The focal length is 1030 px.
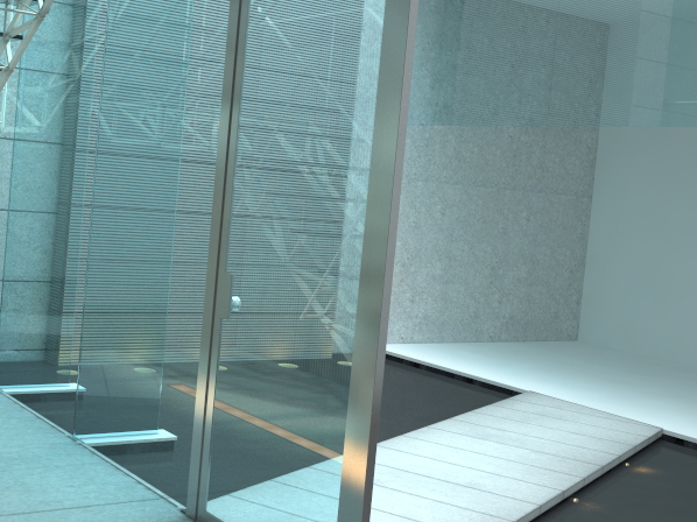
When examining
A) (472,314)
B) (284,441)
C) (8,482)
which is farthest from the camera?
(472,314)

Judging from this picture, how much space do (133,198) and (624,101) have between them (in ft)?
10.4

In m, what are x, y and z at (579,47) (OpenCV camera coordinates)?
(1.33, -1.23, 6.07)

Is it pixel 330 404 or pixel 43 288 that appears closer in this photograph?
pixel 330 404

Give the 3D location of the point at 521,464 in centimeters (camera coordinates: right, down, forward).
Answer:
(73, 86, 450)

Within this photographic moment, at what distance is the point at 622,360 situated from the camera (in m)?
7.99

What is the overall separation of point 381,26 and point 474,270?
18.2ft

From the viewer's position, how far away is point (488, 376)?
6.64 m

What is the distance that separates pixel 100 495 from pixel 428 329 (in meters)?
4.64

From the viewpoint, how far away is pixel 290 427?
2.92 meters

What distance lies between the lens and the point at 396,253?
7570 mm

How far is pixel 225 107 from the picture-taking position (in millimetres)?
3232

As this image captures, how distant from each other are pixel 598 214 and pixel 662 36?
327 centimetres

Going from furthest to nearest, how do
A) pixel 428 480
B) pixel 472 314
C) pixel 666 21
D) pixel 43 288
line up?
pixel 472 314 → pixel 666 21 → pixel 43 288 → pixel 428 480

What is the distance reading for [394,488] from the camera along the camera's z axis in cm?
392

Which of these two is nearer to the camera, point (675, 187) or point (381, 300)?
point (381, 300)

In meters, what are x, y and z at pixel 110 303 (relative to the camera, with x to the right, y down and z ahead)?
(-0.90, 0.16, 3.86)

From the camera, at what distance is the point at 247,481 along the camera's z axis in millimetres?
3080

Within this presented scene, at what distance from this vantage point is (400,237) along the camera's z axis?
24.9 feet

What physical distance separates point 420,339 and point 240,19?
4.88 meters

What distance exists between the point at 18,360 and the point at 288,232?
2174mm

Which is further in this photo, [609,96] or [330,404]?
[609,96]

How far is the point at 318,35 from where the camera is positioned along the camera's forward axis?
2.87 m
